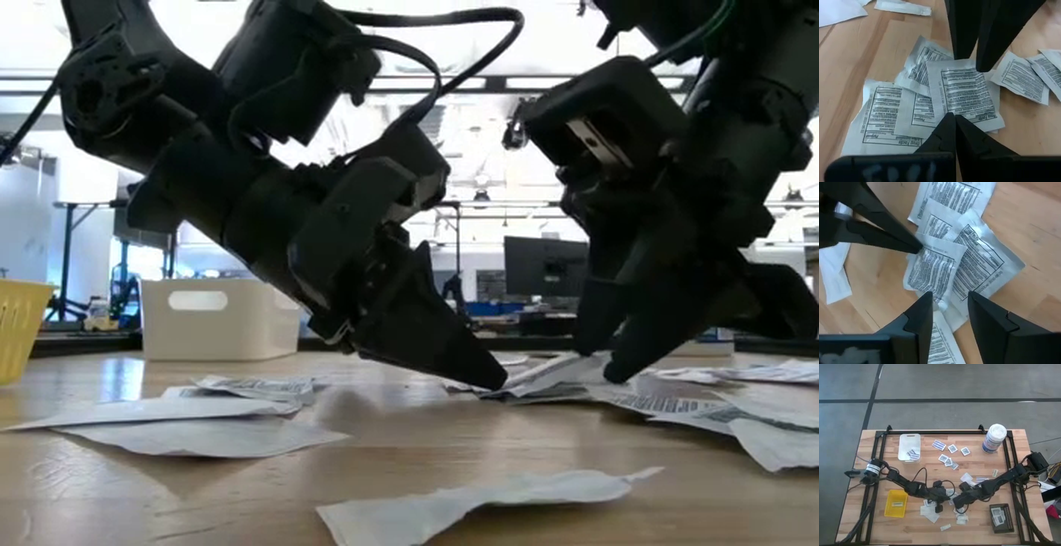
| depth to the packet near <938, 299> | 13 centimetres |
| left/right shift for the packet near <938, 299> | left 1 centimetre |
